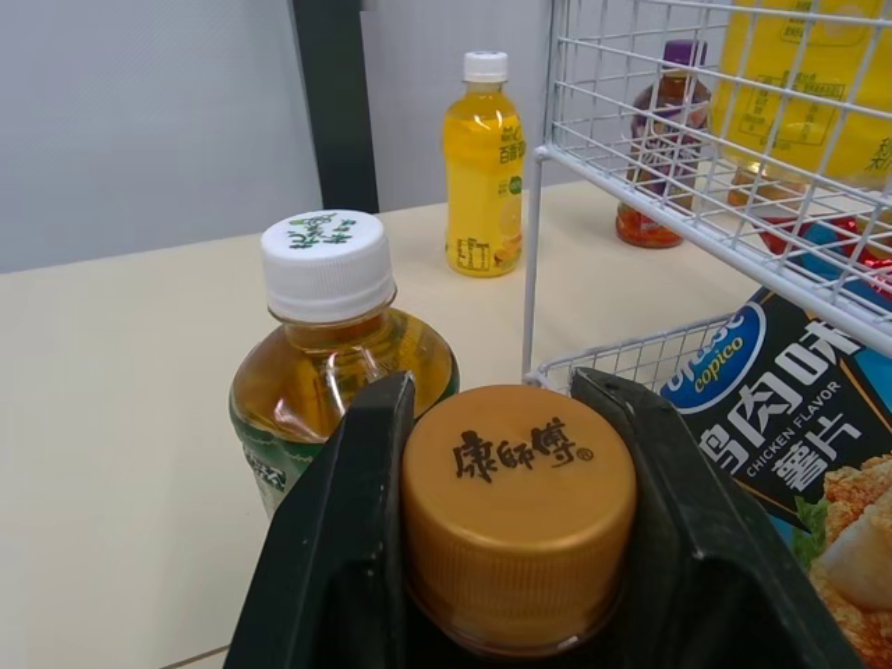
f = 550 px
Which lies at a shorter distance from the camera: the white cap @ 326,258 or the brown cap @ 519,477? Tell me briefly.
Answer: The brown cap sits closer.
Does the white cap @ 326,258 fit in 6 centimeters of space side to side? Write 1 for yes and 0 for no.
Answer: 1
